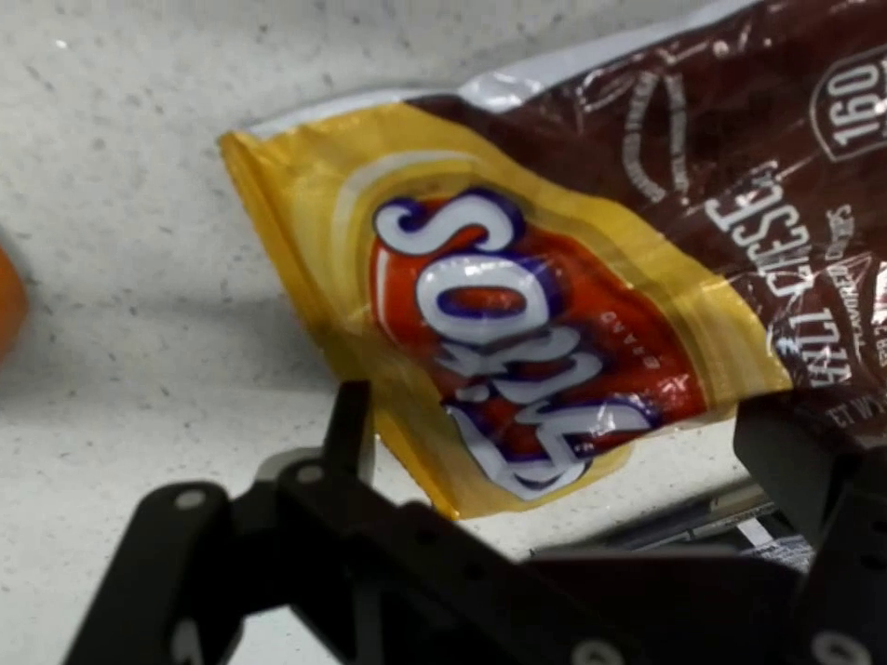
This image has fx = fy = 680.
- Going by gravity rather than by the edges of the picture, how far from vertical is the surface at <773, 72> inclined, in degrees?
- 80 deg
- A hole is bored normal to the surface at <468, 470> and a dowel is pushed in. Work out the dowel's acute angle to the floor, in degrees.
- 68 deg
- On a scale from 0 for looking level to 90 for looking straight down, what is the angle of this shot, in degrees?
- 44 deg
